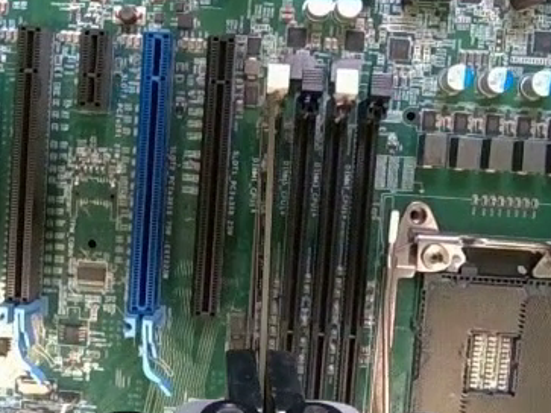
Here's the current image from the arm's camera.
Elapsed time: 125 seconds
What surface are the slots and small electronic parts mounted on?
A computer motherboard

What is the depth value of the surface at (178, 305) in cm?
19.8 cm

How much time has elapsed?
The elapsed time is 125 seconds.

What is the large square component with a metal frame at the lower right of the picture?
A CPU socket

camera to the white end clip at (277, 79) distance pls
(in cm)
17.9 cm

Looking at this photo, what's the depth of the bright blue socket at (147, 178) in cm?
18.6 cm

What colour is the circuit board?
The circuit board is green.

Estimate the distance between the camera and the CPU socket at (501, 330). (in cm)
20.4 cm

